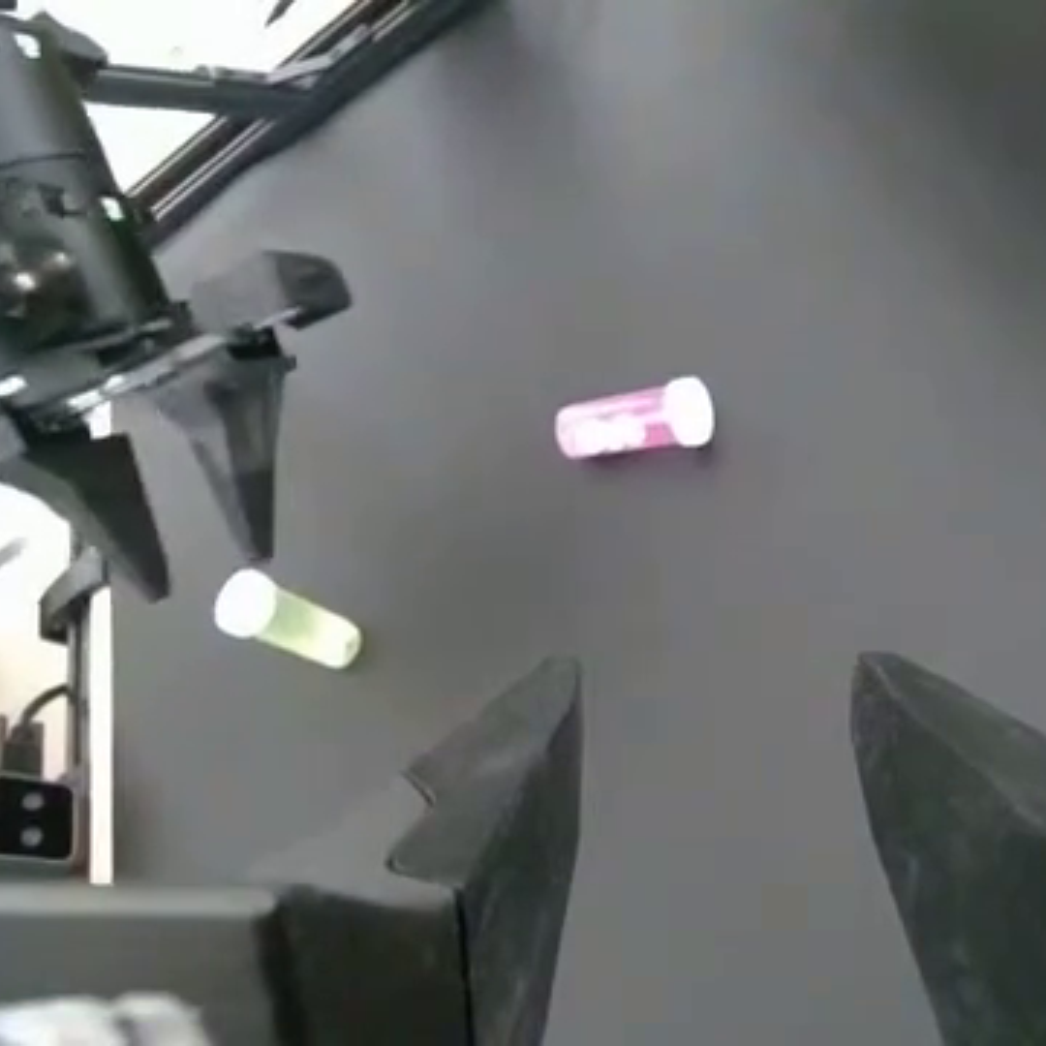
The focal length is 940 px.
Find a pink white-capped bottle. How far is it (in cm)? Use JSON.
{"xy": [652, 419], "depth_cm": 37.6}
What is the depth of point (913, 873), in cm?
8.8
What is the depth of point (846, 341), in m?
0.37
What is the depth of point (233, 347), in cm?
32.4
